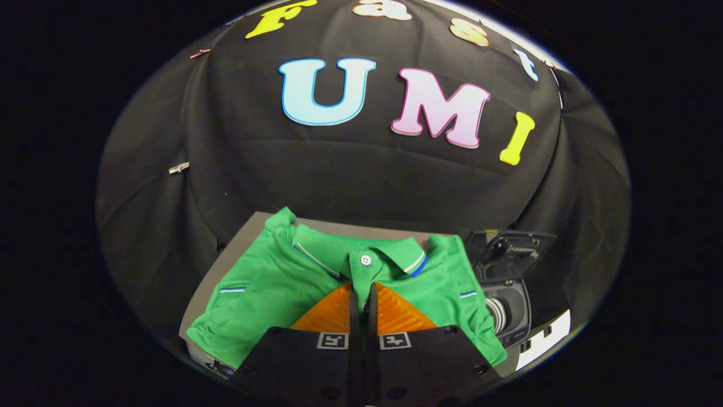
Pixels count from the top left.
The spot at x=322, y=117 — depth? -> 533 millimeters
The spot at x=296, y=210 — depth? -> 799 millimeters
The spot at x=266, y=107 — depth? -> 471 millimeters
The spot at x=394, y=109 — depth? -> 545 millimeters
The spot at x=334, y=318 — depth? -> 94 millimeters
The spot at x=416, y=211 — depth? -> 847 millimeters
